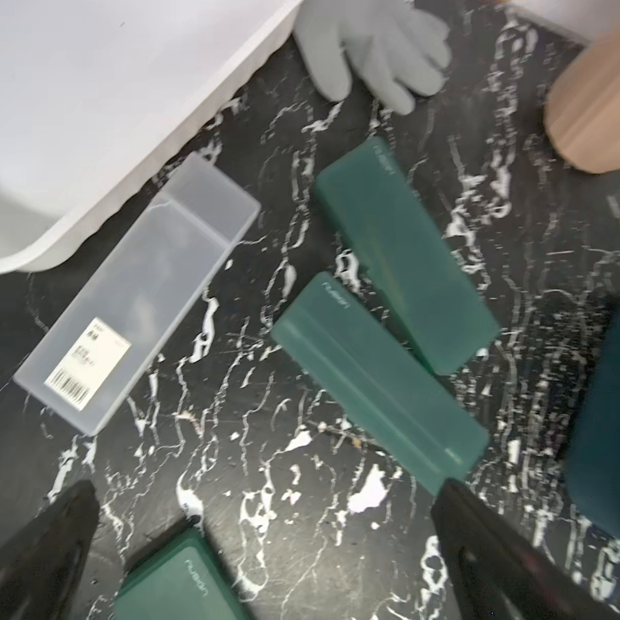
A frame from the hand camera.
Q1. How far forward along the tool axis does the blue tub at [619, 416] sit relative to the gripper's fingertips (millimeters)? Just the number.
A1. 150

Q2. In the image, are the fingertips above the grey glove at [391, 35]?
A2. no

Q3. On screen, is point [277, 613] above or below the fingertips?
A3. below

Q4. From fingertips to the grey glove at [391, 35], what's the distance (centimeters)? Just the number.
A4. 37.7

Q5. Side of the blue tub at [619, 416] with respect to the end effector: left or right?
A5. right

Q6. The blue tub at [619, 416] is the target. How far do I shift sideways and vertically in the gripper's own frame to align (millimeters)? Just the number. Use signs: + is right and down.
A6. [288, 118]

